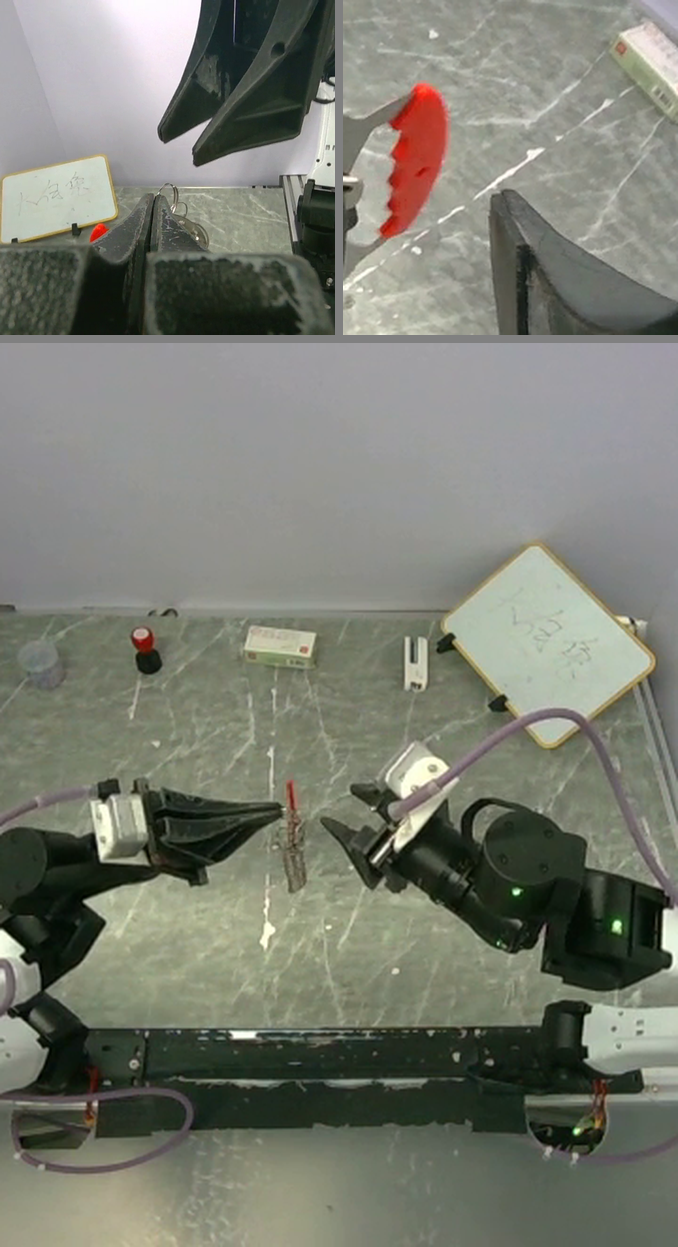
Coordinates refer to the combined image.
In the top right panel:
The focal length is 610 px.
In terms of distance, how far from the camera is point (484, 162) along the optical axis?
593mm

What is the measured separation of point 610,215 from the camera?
0.605 meters

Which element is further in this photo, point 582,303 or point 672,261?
point 672,261

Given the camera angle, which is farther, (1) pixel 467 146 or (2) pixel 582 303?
(1) pixel 467 146

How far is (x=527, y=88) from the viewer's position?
66.0 centimetres

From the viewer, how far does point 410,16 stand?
2.194 ft

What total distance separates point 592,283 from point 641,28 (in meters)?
0.663

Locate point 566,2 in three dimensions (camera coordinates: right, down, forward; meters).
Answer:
(0.068, -0.206, 0.756)

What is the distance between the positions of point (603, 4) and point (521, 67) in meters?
0.173

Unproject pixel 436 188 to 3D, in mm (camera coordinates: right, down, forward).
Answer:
(-69, 20, 563)

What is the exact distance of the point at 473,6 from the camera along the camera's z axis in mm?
704

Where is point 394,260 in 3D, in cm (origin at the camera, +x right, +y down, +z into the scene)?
(-9.9, 7.8, 51.4)

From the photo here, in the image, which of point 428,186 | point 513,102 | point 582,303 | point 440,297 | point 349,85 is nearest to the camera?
point 582,303

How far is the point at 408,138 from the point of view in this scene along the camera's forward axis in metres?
0.236

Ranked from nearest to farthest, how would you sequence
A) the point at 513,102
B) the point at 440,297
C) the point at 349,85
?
the point at 440,297, the point at 349,85, the point at 513,102

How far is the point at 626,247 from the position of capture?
59.0 cm

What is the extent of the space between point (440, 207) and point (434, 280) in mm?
70

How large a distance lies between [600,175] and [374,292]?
258mm

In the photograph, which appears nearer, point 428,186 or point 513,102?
point 428,186

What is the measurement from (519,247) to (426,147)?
0.152 m

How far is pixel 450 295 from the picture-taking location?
0.513 m

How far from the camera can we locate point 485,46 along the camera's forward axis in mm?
675

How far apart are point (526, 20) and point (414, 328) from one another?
1.282 feet
